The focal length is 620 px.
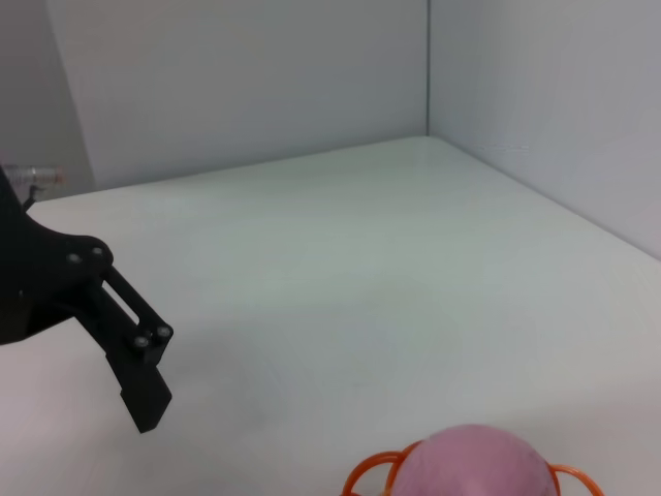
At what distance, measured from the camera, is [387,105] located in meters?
0.76

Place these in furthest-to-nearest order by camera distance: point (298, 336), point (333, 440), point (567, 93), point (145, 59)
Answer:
point (145, 59), point (567, 93), point (298, 336), point (333, 440)

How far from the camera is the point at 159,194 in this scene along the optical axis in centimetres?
64.9

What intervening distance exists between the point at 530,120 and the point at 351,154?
0.705 feet

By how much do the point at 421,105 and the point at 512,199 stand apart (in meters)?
0.24

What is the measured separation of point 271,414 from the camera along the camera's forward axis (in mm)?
348

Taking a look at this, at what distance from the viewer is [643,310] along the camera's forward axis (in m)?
0.41

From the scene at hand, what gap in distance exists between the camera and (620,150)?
490mm

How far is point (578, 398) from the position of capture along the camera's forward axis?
34.6cm

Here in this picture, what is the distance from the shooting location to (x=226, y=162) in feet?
2.36

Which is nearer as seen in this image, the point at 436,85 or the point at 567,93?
the point at 567,93

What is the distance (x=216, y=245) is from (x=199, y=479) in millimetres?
258

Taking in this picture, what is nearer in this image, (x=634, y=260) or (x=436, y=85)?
(x=634, y=260)

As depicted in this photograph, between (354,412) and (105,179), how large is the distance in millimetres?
456

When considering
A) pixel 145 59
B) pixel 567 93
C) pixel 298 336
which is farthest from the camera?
pixel 145 59

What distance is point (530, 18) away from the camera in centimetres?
56.1

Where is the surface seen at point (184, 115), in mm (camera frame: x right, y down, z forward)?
(-166, -145, 680)

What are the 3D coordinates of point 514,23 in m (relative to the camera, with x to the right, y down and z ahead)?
(0.164, -0.209, 0.583)

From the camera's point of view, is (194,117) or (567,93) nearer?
(567,93)

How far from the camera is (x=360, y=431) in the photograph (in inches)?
13.14

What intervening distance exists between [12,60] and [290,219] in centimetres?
35.1

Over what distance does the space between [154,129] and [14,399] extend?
0.37 meters

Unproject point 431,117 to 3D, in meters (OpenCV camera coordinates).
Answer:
(0.116, -0.163, 0.773)
